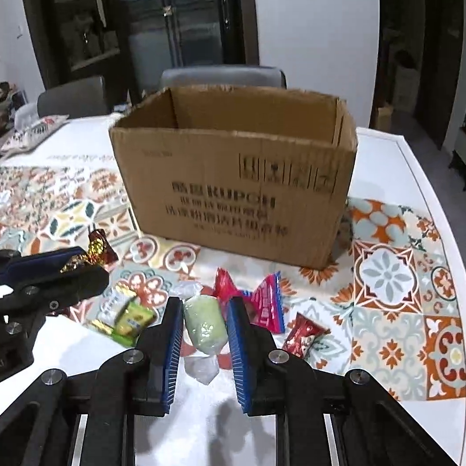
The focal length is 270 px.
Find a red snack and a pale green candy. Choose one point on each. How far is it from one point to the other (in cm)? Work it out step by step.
Red snack: pixel (304, 331), depth ≈ 21.5 cm
Pale green candy: pixel (204, 320), depth ≈ 11.5 cm
Offset in the image plane ≈ 9.9 cm
Depth offset = 21.5 - 11.5 = 10.0 cm
Total distance = sqrt(offset in the image plane^2 + depth offset^2) = sqrt(9.9^2 + 10.0^2) = 14.1 cm
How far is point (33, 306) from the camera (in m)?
0.096
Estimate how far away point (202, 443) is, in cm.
17.1
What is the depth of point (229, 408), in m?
0.192
